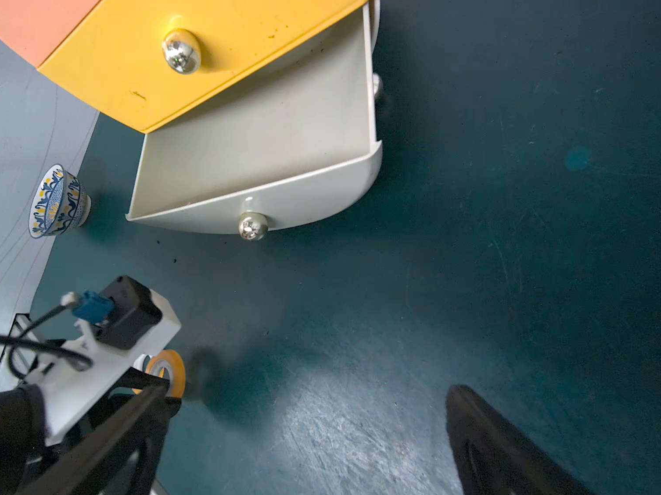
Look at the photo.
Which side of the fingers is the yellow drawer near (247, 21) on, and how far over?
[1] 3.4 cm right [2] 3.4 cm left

2

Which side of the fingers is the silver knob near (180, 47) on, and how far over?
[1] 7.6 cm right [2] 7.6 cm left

2

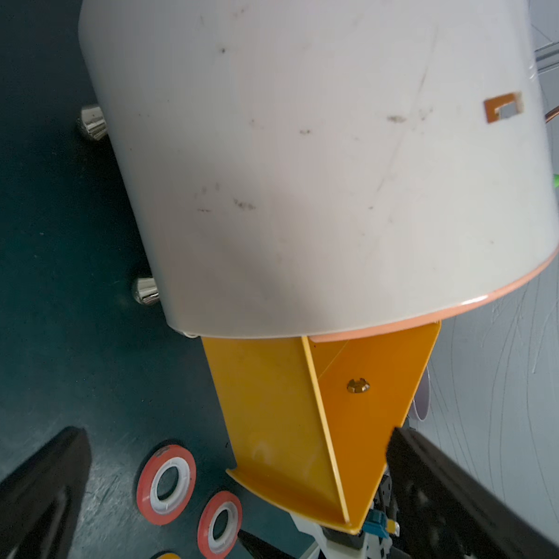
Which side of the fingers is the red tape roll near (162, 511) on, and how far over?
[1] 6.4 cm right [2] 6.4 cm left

2

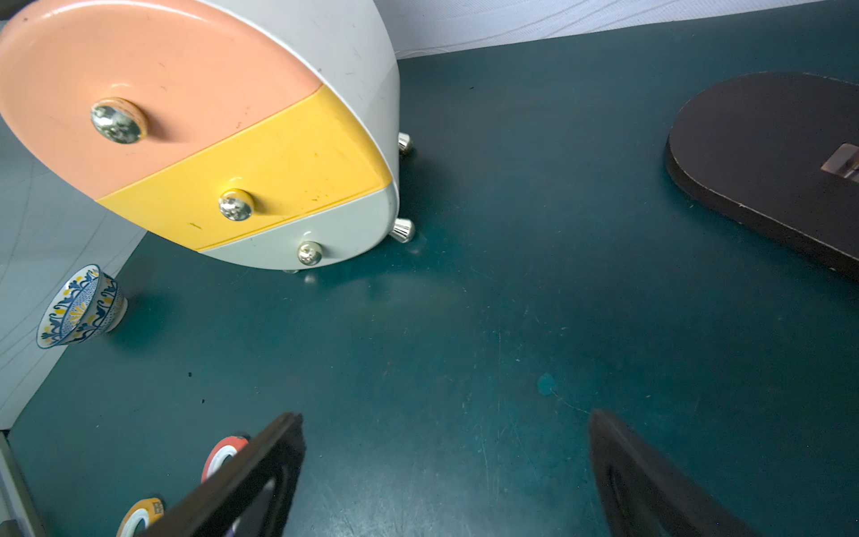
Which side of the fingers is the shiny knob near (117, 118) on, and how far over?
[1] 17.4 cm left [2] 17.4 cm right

1

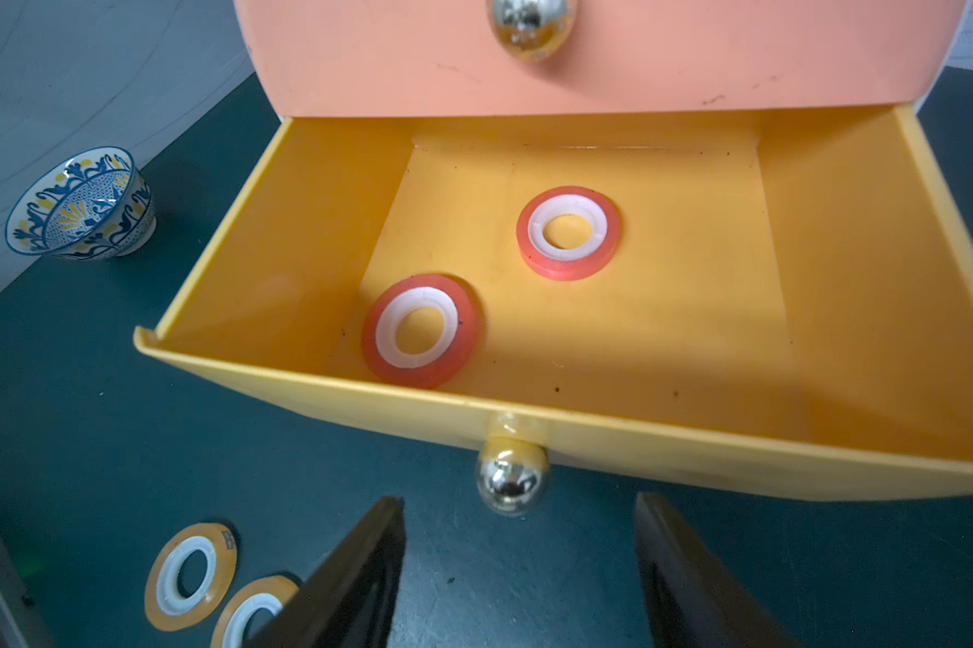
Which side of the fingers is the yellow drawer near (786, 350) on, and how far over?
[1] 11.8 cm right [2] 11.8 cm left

1

